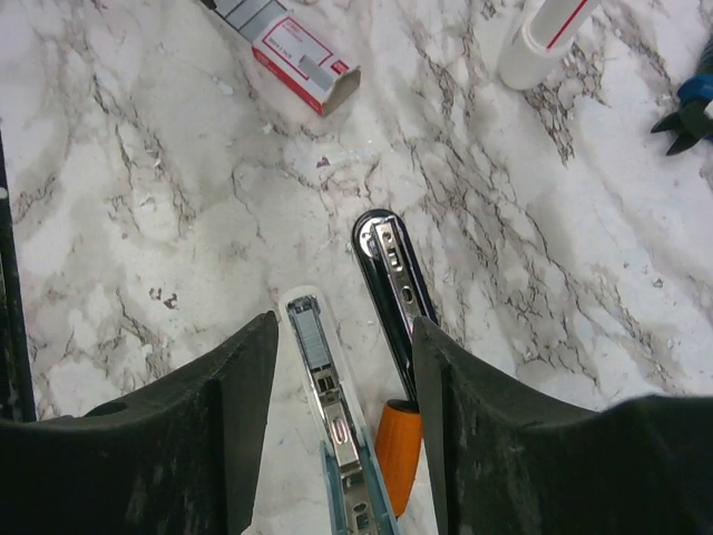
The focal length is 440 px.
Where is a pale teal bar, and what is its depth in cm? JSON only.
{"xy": [325, 385], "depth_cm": 25.3}
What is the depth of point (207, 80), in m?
0.304
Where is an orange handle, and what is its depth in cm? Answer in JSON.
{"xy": [397, 446], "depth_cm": 25.3}
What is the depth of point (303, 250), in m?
0.291
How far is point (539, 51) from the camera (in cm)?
26.3
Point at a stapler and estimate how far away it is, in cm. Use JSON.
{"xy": [388, 273], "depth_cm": 26.3}
